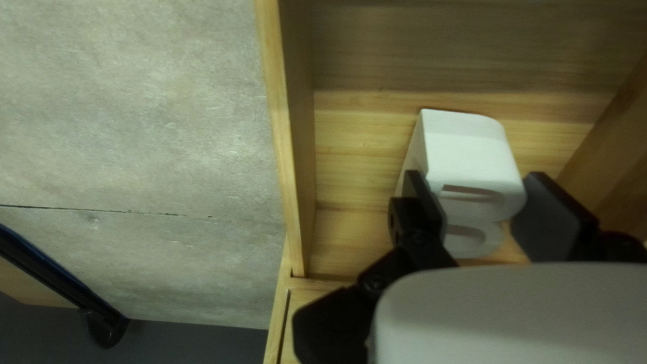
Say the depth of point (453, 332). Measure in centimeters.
Roughly 6.8 cm from the viewpoint.

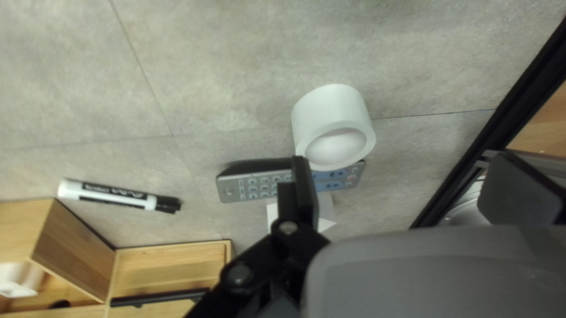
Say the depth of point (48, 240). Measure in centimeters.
Roughly 33.8 cm from the viewpoint.

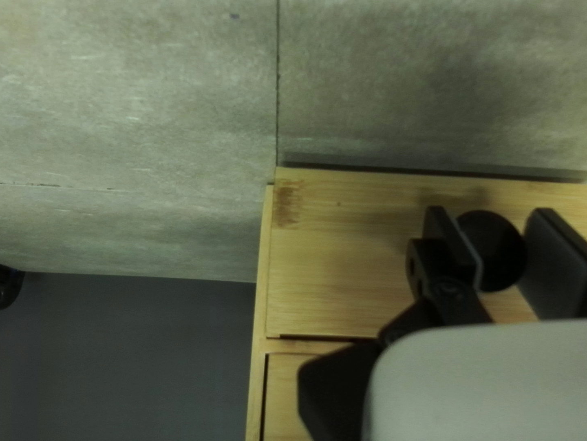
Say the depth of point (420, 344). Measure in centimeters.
Roughly 7.8 cm from the viewpoint.

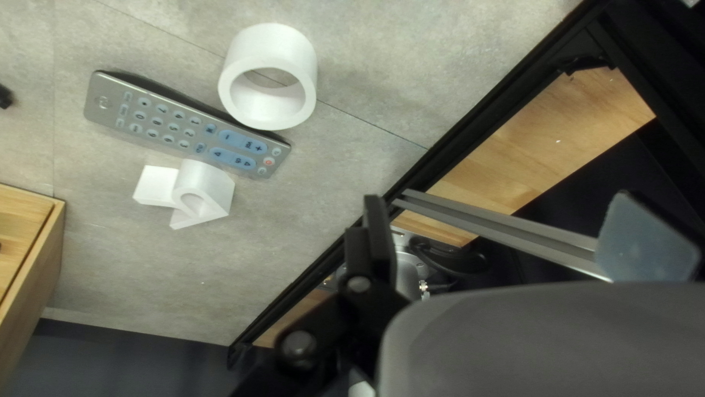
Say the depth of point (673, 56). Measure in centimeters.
Roughly 21.0 cm from the viewpoint.

